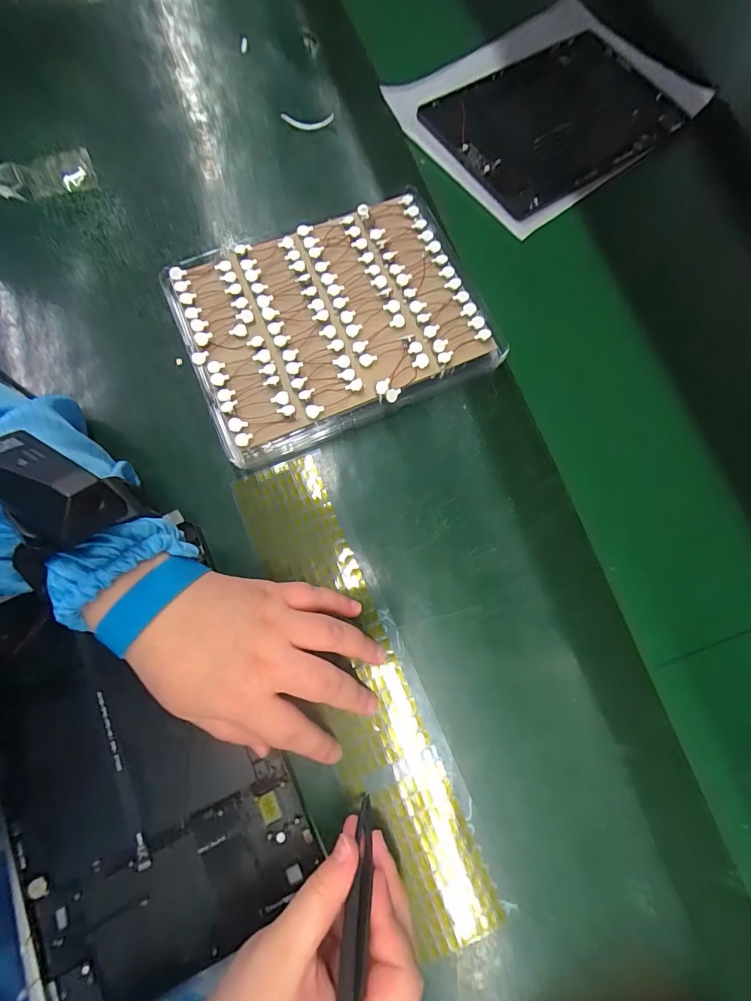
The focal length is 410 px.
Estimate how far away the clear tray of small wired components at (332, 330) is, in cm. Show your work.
Edge pixels: (197, 378), (461, 275)
Physical span ~ 21.5 cm
Span in the image = sqrt((461 - 197)**2 + (378 - 275)**2) = 283 px
Distance from the camera = focal length * physical span / span in the image = 410 * 21.5 / 283 = 31.1 cm
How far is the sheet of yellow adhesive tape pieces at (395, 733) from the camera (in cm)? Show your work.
Edge pixels: (266, 468), (470, 944)
Physical span ~ 33.2 cm
Span in the image = sqrt((470 - 266)**2 + (944 - 468)**2) = 518 px
Distance from the camera = focal length * physical span / span in the image = 410 * 33.2 / 518 = 26.3 cm
